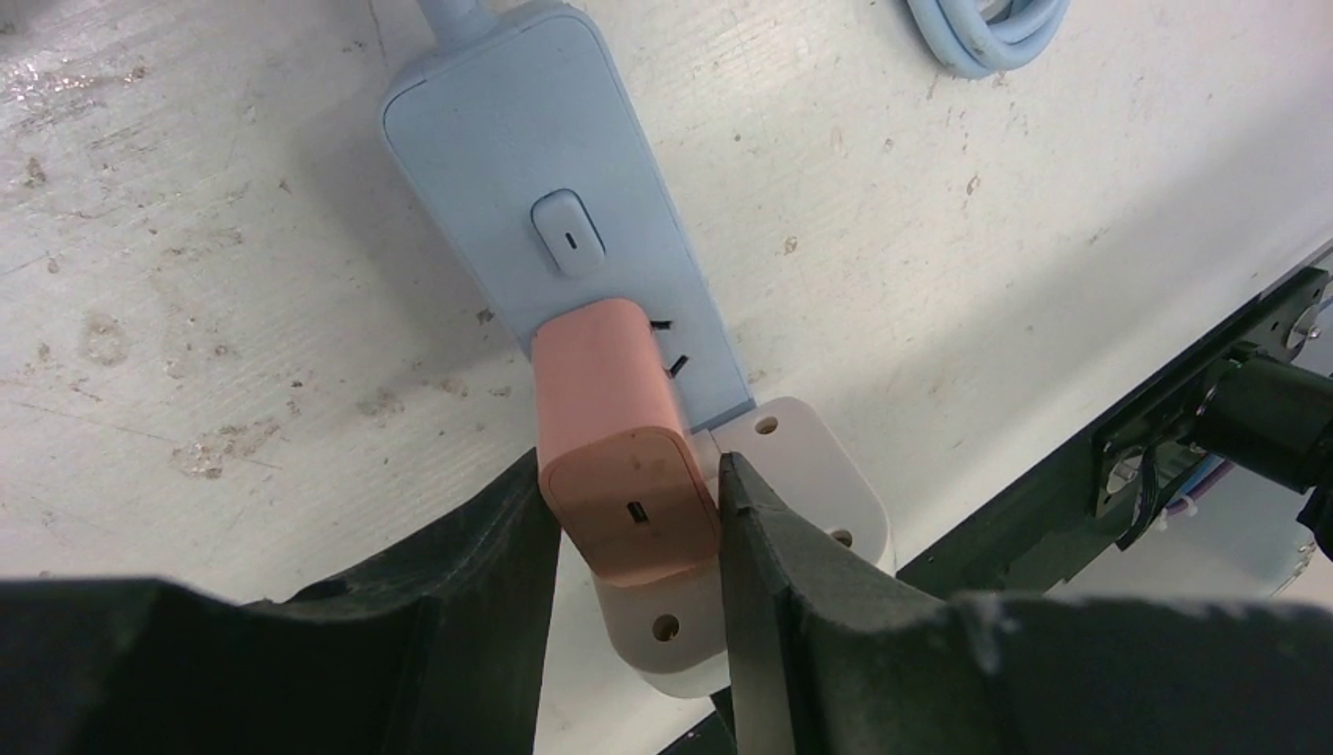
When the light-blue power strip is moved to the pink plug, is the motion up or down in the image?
Down.

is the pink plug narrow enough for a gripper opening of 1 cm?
No.

